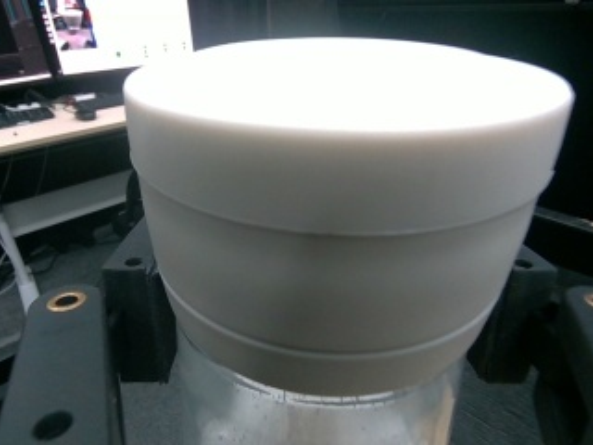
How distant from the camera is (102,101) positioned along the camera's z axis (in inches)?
76.96

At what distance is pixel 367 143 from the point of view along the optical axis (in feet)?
0.14

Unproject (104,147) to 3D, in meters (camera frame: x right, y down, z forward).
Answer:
(-1.042, -0.408, 2.113)

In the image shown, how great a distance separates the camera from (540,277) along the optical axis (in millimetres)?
80

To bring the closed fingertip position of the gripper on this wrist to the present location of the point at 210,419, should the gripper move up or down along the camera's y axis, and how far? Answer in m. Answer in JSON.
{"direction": "down", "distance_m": 0.030}

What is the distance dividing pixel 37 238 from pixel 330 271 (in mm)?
2164

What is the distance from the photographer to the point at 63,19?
1.86m

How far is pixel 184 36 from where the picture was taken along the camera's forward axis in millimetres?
2252

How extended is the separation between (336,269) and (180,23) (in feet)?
8.32

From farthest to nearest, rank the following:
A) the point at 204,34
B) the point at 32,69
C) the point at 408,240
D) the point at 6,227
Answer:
the point at 204,34 → the point at 32,69 → the point at 6,227 → the point at 408,240

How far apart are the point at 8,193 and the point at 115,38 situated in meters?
0.96

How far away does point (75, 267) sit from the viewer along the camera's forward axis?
5.792ft

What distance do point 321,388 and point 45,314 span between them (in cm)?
4.9

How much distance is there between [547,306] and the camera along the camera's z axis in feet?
0.27

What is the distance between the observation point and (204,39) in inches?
90.48

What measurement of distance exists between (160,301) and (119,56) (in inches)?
93.60

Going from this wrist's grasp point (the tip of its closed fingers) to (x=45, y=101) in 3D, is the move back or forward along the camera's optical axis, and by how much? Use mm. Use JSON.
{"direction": "forward", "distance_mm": 1768}

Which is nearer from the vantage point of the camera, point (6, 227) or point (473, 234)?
point (473, 234)

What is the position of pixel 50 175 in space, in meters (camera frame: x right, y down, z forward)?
(-1.260, -0.243, 1.975)

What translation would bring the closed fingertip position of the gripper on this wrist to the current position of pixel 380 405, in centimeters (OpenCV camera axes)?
(1.0, 2.3, -4.8)

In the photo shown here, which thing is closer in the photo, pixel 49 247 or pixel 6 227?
pixel 6 227

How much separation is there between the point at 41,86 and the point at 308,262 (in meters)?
2.37

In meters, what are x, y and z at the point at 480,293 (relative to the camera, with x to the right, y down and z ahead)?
(0.027, 0.010, 0.060)

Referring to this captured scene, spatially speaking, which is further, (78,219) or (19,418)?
(78,219)

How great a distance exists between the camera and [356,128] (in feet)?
0.14

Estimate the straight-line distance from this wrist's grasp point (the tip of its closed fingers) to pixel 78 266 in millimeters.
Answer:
1951

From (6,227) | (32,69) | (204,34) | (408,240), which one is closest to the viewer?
(408,240)
